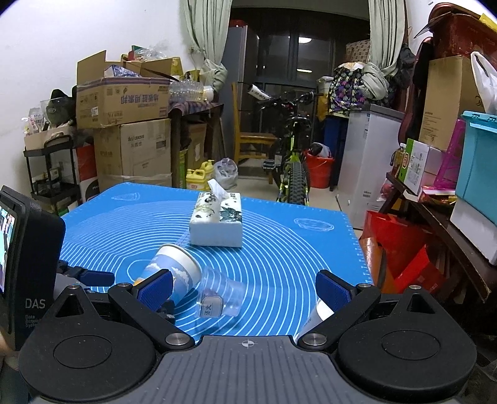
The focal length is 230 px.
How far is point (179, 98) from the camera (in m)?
1.18
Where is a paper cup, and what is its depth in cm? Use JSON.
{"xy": [314, 319], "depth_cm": 18.1}
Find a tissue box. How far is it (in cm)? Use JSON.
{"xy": [213, 229], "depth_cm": 37.2}
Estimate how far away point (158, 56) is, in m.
1.40
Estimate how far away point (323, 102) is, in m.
1.98
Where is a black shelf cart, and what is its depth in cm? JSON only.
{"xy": [68, 190], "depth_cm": 92.3}
